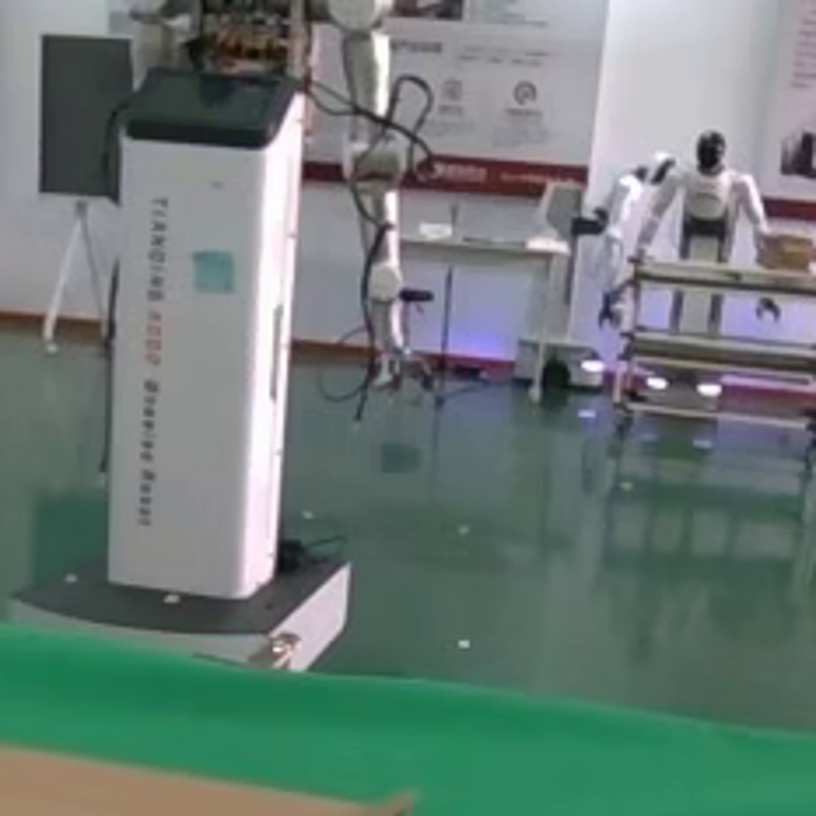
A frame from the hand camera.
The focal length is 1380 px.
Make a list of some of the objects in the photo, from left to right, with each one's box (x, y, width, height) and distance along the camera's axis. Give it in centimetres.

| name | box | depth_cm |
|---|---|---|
| white humanoid robot | [599, 151, 77, 175] | 607.6 |
| white humanoid robot | [634, 130, 133, 206] | 602.7 |

